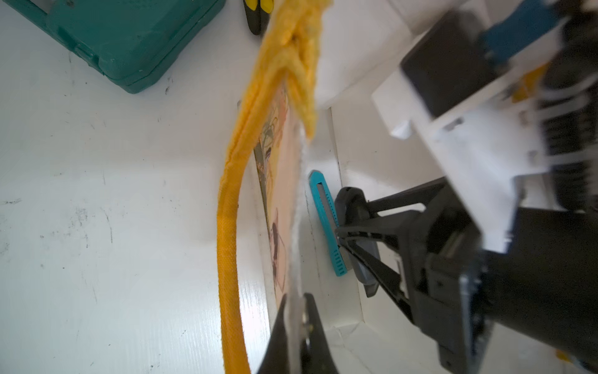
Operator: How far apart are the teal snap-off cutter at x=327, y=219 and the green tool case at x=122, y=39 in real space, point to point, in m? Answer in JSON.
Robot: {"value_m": 0.286}
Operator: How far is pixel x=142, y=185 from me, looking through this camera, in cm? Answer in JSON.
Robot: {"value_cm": 24.1}
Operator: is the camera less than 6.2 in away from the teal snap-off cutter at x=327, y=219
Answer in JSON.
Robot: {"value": false}
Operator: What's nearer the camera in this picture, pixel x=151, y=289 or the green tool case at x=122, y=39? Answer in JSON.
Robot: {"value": "green tool case at x=122, y=39"}
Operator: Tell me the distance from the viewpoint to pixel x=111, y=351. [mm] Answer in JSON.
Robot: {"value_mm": 223}
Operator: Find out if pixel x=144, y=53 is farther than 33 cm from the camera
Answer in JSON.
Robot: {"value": false}
